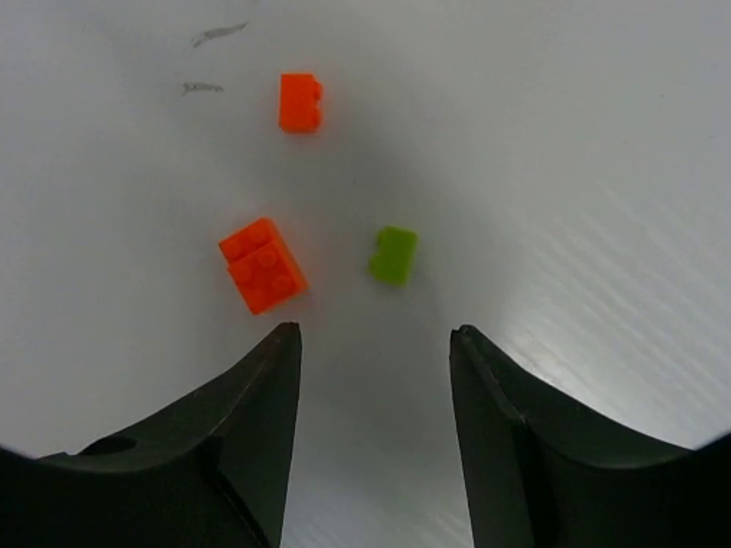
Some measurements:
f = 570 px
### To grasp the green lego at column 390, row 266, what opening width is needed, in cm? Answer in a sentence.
Side to side, the width of the green lego at column 390, row 266 is about 1.1 centimetres.

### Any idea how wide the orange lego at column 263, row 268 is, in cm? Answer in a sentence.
The orange lego at column 263, row 268 has a width of 1.7 centimetres.

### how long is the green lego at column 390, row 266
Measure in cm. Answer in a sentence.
Lengthwise, the green lego at column 390, row 266 comes in at around 1.6 centimetres.

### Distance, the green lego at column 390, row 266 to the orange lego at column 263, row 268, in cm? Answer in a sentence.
The Euclidean distance from the green lego at column 390, row 266 to the orange lego at column 263, row 268 measures 3.6 centimetres.

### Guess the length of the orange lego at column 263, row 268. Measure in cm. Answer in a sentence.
Taking its longest dimension, the orange lego at column 263, row 268 measures about 2.4 centimetres.

